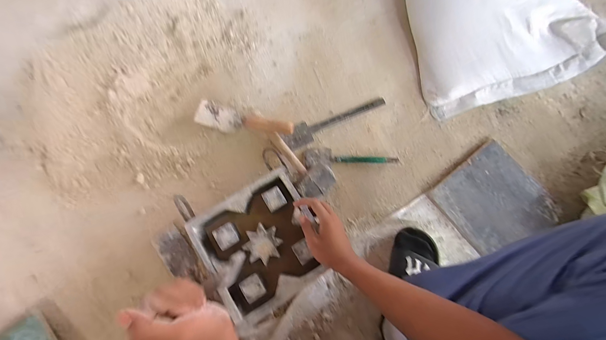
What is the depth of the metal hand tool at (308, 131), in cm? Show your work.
Edge pixels: (287, 146), (381, 97)
Actual span across the view ~ 29.1 cm
Span in pixels = sqrt((381 - 287)**2 + (146 - 97)**2) = 106 px
Focal length ~ 260 px
Depth = focal length * actual span / span in pixels = 260 * 29.1 / 106 = 71.4 cm
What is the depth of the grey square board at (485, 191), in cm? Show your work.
Edge pixels: (482, 146), (553, 226)
Actual span across the view ~ 27.4 cm
Span in pixels = sqrt((553 - 482)**2 + (226 - 146)**2) = 107 px
Depth = focal length * actual span / span in pixels = 260 * 27.4 / 107 = 66.6 cm
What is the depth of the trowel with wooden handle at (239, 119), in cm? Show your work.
Edge pixels: (196, 108), (291, 133)
Actual span across the view ~ 26.0 cm
Span in pixels = sqrt((291 - 196)**2 + (133 - 108)**2) = 98 px
Depth = focal length * actual span / span in pixels = 260 * 26.0 / 98 = 69.0 cm
